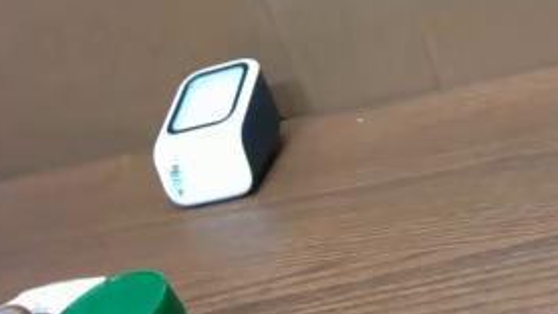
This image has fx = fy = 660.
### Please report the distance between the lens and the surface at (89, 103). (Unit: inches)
33 in

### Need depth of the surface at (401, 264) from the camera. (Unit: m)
0.42 m

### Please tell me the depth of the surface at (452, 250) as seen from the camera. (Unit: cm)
41 cm

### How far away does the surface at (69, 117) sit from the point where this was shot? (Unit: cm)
87 cm

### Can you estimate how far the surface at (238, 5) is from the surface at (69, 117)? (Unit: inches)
12 in

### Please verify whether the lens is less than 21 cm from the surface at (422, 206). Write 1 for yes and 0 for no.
0

